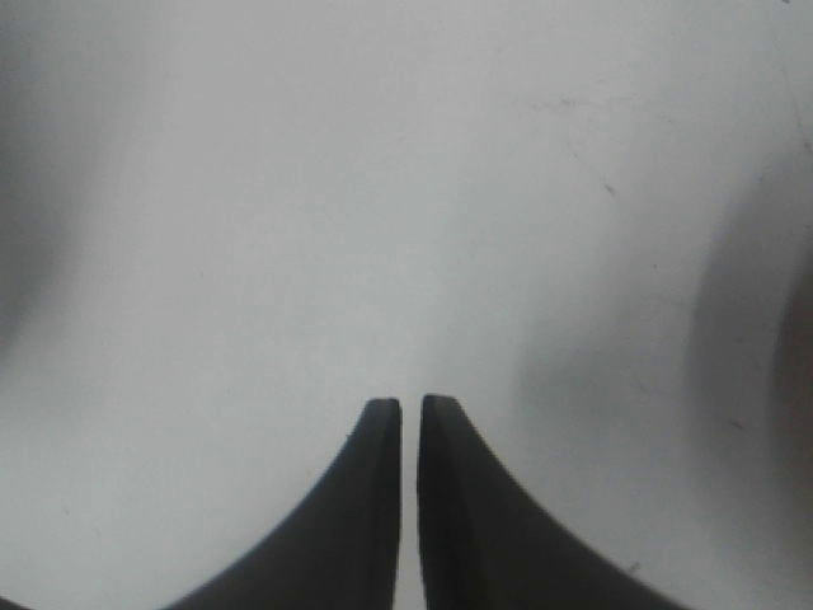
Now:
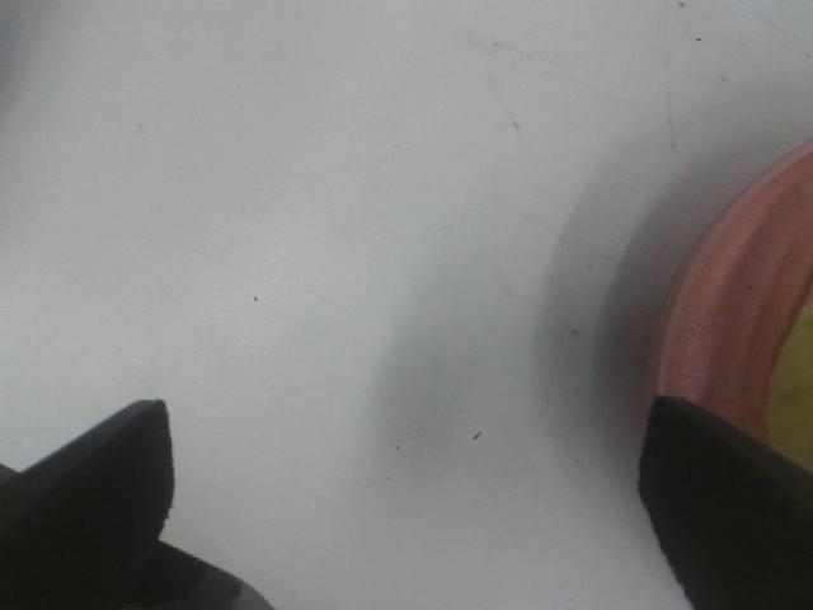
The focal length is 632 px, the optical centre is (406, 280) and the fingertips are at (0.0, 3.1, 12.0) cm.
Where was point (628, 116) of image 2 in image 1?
[750, 149]
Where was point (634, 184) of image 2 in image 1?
[777, 230]
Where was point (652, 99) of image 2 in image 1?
[777, 123]
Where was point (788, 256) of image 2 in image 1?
out of view
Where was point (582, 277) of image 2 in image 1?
[733, 355]
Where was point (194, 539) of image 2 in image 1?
out of view
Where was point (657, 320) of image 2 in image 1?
out of view
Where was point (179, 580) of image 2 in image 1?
out of view
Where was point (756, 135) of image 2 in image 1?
out of view
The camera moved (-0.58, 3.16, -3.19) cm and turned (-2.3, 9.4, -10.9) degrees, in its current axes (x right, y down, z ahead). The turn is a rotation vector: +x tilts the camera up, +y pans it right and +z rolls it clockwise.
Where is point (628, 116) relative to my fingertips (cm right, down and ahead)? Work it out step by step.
Same point in image 1: (750, 149)
Lens distortion: small
Without the rotation = (750, 149) rotated by (2.3, -9.4, 10.9) degrees = (647, 187)
Parallax in y = 187 - 116 = 71 px
Pixels from centre = 187 - 280 = -93 px
Depth = (focal length × move down - pixels from centre × move ahead) / parallax = (632 × 3.16 - (-93) × (-3.19)) / 71 = (1997.12 - 296.67) / 71 = 1700.45 / 71 = 23.9 cm
Right of the camera = (x - centre x) × depth / focal length = (628 - 406) × 23.9 / 632 = 8.4 cm
Down from the camera = (y - centre y) × depth / focal length = (116 - 280) × 23.9 / 632 = -6.2 cm
Offset = (right, down, depth) - fingertips = (8.4, -6.2, 23.9) - (0.0, 3.1, 12.0) = (8.4, -9.3, 11.9) cm
Is that point where the fingertips would close? no
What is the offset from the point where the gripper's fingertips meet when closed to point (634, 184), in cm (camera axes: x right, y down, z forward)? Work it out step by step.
Same point in image 1: (777, 230)
Lens distortion: small
Without the rotation = (777, 230) rotated by (2.3, -9.4, 10.9) degrees = (655, 266)
Parallax in y = 266 - 184 = 82 px
Pixels from centre = 266 - 280 = -14 px
Depth = (focal length × move down - pixels from centre × move ahead) / parallax = (632 × 3.16 - (-14) × (-3.19)) / 82 = (1997.12 - 44.66) / 82 = 1952.46 / 82 = 23.8 cm
Right of the camera = (x - centre x) × depth / focal length = (634 - 406) × 23.8 / 632 = 8.6 cm
Down from the camera = (y - centre y) × depth / focal length = (184 - 280) × 23.8 / 632 = -3.6 cm
Offset = (right, down, depth) - fingertips = (8.6, -3.6, 23.8) - (0.0, 3.1, 12.0) = (8.6, -6.7, 11.8) cm
Is that point where the fingertips would close? no
